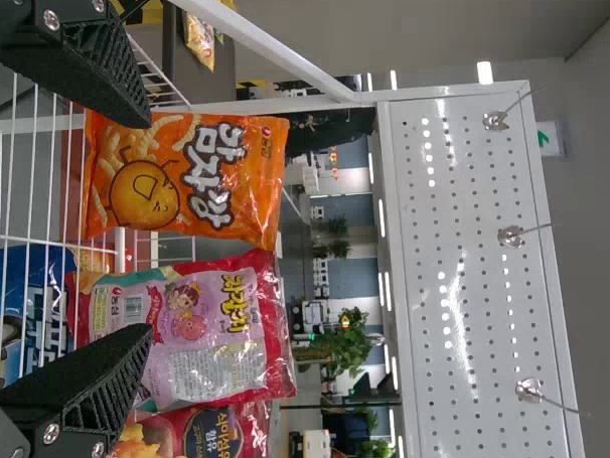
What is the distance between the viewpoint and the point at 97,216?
0.437 meters

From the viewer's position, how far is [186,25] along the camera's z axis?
124.4 cm

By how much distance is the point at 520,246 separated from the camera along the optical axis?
1.480 feet

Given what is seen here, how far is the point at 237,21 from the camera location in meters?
0.347

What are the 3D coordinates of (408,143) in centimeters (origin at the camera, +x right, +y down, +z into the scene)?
(12.7, -10.5, 48.5)

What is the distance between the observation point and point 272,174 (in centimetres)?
47.1

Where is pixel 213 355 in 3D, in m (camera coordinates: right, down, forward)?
(-0.096, 0.134, 0.419)

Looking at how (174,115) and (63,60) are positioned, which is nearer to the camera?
(63,60)

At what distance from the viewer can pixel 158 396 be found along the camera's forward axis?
1.338 feet

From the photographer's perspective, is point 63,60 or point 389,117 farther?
point 389,117

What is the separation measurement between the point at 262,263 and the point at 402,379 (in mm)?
208

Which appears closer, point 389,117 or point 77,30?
point 77,30

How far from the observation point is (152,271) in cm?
43.9

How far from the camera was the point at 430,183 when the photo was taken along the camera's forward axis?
477 mm

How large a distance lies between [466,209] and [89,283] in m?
0.429

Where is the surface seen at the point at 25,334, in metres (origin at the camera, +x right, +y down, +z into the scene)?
(-0.300, 0.114, 0.427)

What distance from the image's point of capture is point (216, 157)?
450mm

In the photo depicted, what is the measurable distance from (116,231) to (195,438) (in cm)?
26.4

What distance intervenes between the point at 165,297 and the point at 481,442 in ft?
1.227

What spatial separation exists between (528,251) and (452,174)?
0.123m

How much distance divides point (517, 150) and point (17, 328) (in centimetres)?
59.7
